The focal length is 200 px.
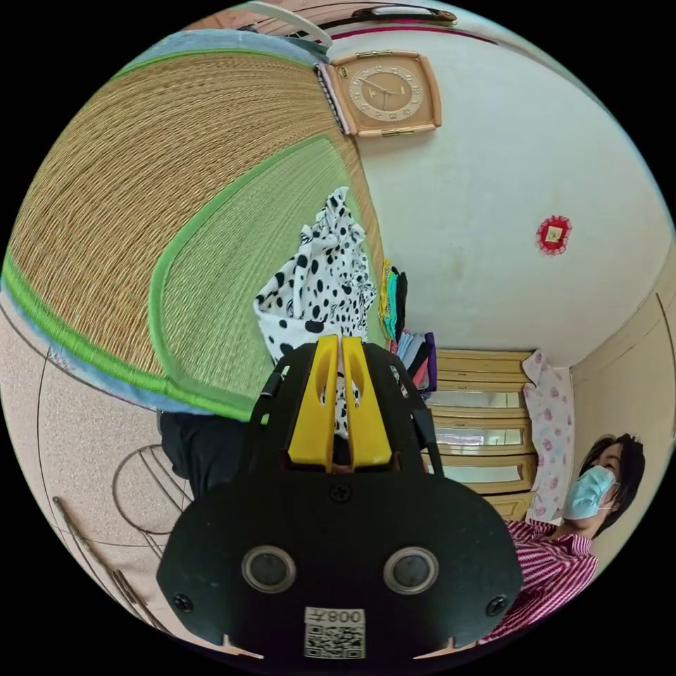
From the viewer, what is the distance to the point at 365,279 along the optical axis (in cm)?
72.7

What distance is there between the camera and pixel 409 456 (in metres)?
0.060

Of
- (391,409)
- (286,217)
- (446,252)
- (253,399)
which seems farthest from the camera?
(446,252)

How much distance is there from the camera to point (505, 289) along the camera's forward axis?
1096 millimetres

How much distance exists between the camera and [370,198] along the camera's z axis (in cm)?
80.8

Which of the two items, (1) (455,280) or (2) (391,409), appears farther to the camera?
(1) (455,280)

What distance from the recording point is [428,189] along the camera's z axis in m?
0.697

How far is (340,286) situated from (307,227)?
202 mm

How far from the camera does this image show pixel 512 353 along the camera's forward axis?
175.7cm

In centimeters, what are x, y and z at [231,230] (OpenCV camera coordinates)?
(-14.0, -14.4, 20.4)

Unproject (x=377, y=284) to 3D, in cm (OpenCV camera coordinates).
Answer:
(19.8, -32.3, 103.0)

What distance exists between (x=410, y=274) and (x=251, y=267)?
1.196 m

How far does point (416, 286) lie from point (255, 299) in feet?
4.265

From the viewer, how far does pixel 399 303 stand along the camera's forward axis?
106.0cm

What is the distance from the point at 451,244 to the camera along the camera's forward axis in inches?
37.11

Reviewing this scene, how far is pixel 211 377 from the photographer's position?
191 mm

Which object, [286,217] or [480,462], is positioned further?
[480,462]

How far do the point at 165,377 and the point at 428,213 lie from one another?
113.8cm

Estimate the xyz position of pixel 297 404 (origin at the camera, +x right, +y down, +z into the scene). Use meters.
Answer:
(-0.018, 0.025, 0.079)

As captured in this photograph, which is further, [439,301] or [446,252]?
[439,301]

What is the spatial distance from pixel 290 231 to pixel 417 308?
1.416 m

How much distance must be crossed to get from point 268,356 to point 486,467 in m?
2.270

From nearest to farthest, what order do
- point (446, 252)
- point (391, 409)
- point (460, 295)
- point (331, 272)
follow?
point (391, 409) → point (331, 272) → point (446, 252) → point (460, 295)
